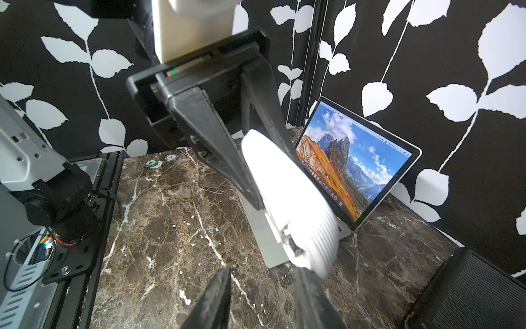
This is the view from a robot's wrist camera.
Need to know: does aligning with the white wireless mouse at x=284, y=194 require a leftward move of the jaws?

Nope.

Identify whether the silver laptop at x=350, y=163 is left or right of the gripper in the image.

Right.

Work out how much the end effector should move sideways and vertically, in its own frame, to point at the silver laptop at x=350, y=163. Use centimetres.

Right by 21.2 cm, down by 9.6 cm.

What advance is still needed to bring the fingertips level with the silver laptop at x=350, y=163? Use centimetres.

33.8 cm.

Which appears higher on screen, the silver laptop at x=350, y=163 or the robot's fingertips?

The silver laptop at x=350, y=163.

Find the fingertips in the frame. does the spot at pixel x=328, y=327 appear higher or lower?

Lower.

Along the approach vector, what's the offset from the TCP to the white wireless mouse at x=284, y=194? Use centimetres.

1.3 cm.

